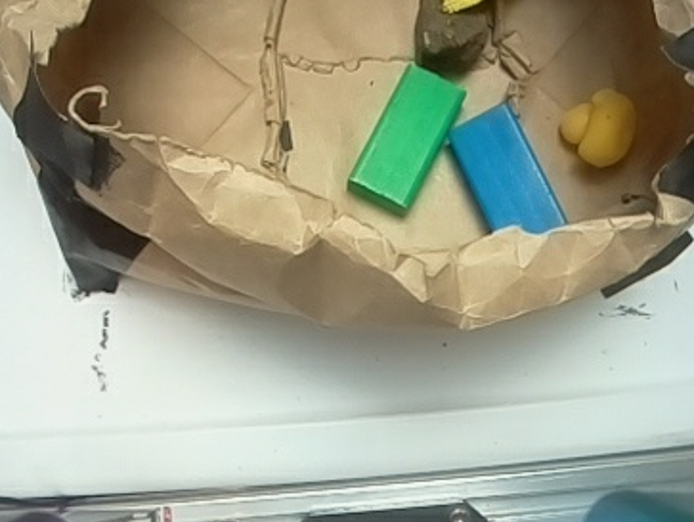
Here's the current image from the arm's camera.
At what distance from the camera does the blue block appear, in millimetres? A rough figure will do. 282 millimeters.
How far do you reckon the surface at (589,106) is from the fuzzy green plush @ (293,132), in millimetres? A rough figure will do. The camera can't see the fuzzy green plush from here.
